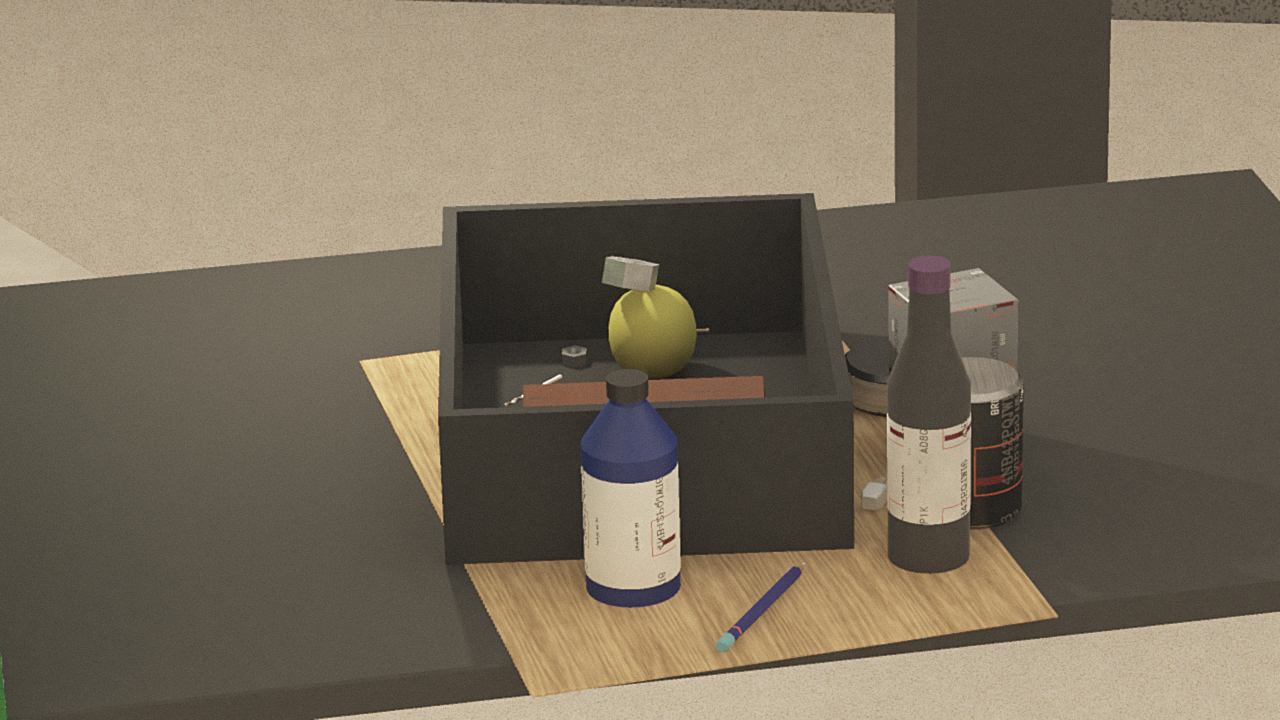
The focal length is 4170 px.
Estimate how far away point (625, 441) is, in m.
2.936
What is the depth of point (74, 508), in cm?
315.5
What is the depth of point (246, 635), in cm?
296.1
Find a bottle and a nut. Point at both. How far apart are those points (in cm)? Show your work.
Bottle: at (928, 432), depth ~ 297.0 cm
Nut: at (630, 273), depth ~ 327.5 cm
Offset across the image ~ 24.4 cm
Depth offset = 327.5 - 297.0 = 30.5 cm
Total distance = sqrt(offset across the image**2 + depth offset**2) = sqrt(24.4**2 + 30.5**2) = 39.1 cm
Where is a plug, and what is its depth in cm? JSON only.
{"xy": [875, 494], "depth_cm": 310.6}
